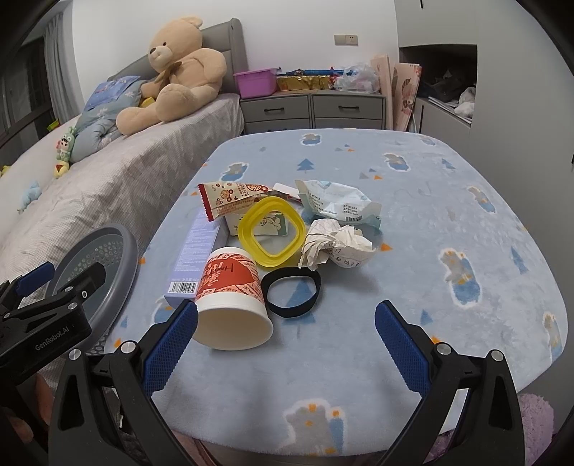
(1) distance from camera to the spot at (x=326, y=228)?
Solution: Somewhere near 0.244 m.
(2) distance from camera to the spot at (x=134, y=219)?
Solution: Somewhere near 0.550 m.
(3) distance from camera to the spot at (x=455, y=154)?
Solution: Somewhere near 0.446 m.
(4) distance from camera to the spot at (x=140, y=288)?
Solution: Somewhere near 0.248 m.
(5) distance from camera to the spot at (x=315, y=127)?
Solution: Somewhere near 1.300 m.
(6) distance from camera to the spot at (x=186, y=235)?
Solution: Somewhere near 0.313 m.
